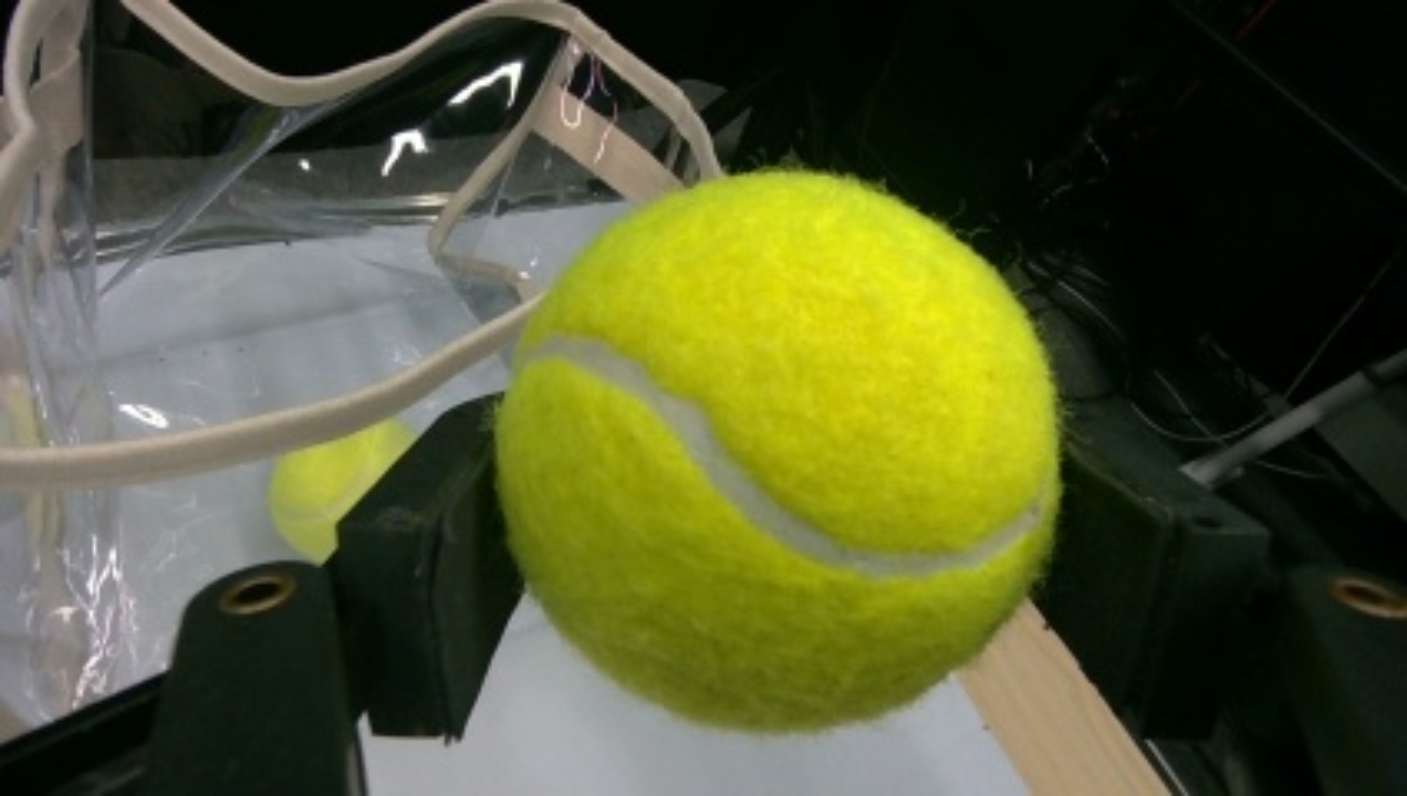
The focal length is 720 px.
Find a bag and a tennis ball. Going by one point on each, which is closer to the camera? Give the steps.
Bag: at (296, 240), depth ≈ 41.2 cm
Tennis ball: at (778, 446), depth ≈ 6.1 cm
Depths: 6.1 < 41.2
Closer to the camera: tennis ball
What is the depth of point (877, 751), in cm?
34.6
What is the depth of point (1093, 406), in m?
1.53
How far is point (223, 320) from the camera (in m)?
0.38
